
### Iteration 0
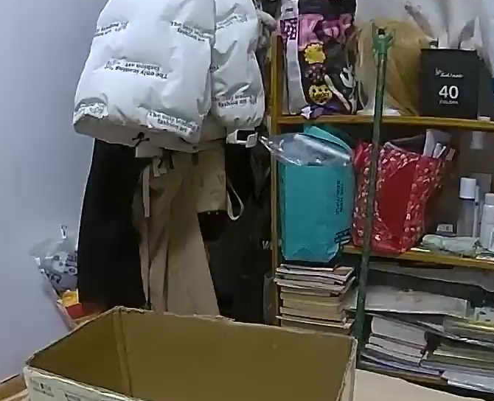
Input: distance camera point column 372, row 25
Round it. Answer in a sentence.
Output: The depth is 107cm.
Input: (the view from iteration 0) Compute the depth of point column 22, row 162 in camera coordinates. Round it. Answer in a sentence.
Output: The camera is 120cm from point column 22, row 162.
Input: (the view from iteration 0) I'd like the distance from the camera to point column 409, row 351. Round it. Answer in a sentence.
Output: I'd estimate 105cm.

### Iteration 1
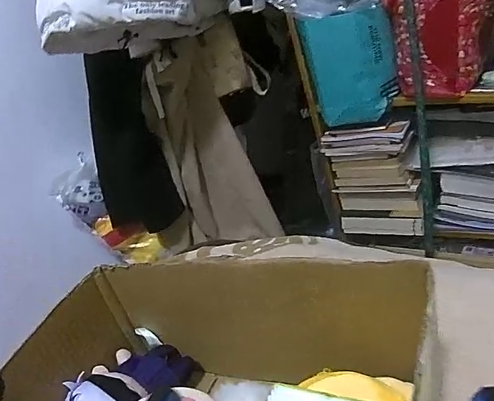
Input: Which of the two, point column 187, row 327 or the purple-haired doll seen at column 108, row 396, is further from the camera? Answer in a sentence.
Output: That would be point column 187, row 327.
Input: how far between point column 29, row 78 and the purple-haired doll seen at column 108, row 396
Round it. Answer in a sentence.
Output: I'd say 106cm.
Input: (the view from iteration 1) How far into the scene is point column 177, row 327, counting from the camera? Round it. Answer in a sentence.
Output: It's 33cm away.

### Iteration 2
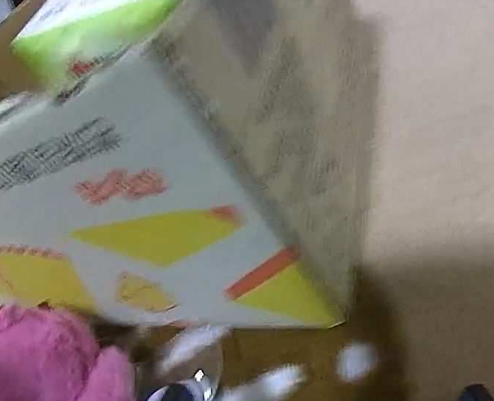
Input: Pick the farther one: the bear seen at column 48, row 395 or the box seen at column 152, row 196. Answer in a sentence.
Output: That's the bear.
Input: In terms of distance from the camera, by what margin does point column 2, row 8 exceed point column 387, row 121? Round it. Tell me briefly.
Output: by 80cm

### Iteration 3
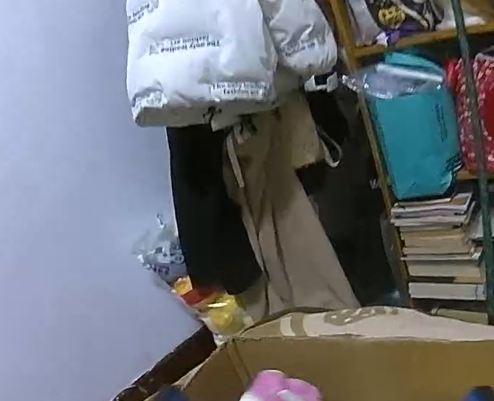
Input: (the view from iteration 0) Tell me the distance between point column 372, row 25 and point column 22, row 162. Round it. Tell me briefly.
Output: approx 101cm
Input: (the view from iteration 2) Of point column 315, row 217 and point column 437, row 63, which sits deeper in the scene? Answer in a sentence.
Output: It's point column 437, row 63.
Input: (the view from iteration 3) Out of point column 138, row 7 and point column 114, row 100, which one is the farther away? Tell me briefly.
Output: point column 114, row 100
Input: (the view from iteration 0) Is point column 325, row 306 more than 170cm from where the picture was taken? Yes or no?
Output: No
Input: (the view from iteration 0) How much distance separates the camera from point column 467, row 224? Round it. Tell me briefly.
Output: Approximately 104cm.
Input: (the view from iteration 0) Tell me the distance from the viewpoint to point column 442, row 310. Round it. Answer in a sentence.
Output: That's 102cm.
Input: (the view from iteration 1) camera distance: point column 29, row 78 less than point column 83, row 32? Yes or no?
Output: No
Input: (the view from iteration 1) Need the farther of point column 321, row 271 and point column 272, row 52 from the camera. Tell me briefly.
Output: Probably point column 272, row 52.
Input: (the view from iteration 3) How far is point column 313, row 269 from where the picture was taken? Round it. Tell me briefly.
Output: 118cm, roughly.
